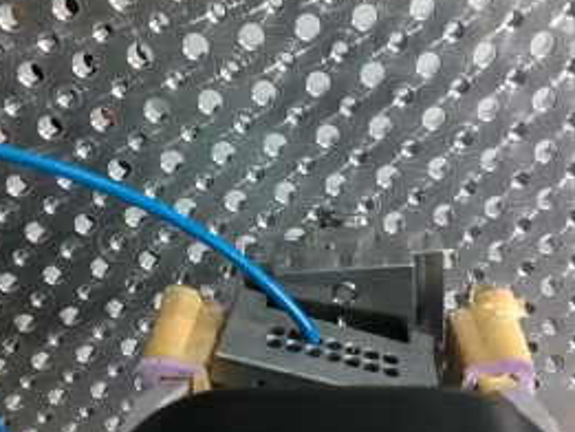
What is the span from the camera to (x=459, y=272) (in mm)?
268

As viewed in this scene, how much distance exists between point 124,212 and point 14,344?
82 millimetres

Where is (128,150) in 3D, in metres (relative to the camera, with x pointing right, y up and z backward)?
(-0.059, 0.024, -0.252)

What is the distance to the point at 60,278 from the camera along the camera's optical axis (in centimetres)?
27.7

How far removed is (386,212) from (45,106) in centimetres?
13.2

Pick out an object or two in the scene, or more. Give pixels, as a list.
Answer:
- cable [82,175]
- dark connector [324,355]
- metal holder [369,263]

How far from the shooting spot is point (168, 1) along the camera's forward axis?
22.9 centimetres

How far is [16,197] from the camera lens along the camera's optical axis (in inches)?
10.34

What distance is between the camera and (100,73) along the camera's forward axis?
24.0 cm

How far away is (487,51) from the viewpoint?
0.231m

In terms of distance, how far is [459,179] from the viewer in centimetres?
25.1

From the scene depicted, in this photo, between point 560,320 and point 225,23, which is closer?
point 225,23

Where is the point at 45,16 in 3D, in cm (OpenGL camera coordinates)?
(-8.2, 6.8, -23.3)

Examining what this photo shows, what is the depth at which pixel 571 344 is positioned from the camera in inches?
11.03

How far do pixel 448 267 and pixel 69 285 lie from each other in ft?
0.508

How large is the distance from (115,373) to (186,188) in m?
0.095

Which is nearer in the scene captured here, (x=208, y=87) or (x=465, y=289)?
(x=208, y=87)

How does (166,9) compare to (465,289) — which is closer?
(166,9)
